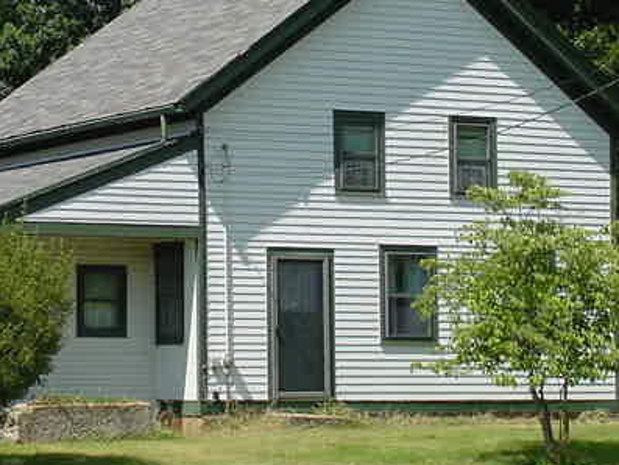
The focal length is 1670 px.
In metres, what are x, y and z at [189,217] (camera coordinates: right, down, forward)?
(-1.91, -0.24, 26.54)

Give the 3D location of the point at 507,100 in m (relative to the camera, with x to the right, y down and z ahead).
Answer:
(3.48, -2.32, 29.41)

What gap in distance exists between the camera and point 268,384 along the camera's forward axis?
2704 cm

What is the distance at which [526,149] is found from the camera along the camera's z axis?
96.9 ft

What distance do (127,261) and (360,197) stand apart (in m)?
4.07

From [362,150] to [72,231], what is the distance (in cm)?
559

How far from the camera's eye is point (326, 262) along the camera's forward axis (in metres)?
27.8

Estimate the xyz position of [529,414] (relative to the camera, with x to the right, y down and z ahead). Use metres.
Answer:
(3.82, 3.16, 29.25)

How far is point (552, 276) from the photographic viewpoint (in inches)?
878

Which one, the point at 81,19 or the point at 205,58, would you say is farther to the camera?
the point at 81,19

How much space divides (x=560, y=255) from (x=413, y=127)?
6.65m

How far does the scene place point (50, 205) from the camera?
25128mm

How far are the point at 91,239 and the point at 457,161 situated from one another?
657 centimetres

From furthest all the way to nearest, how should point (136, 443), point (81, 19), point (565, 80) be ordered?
point (81, 19) → point (565, 80) → point (136, 443)

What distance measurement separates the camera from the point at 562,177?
97.9ft

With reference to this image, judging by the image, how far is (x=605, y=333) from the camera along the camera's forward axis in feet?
73.6

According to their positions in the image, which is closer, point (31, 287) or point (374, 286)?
point (31, 287)

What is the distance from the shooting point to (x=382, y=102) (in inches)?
1115

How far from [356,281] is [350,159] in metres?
2.05

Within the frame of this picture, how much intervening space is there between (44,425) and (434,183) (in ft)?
27.3

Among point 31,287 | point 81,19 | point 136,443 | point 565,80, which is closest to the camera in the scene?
point 31,287

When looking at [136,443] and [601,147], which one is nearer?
[136,443]

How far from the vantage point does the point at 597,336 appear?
22.1m
